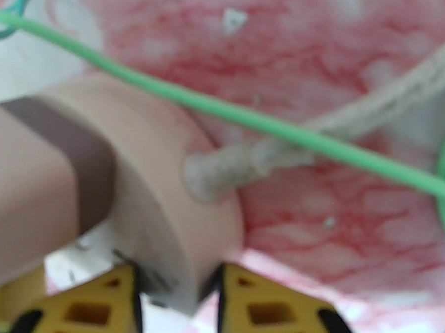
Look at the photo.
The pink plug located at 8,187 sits 6.1 cm from the gripper's fingertips.
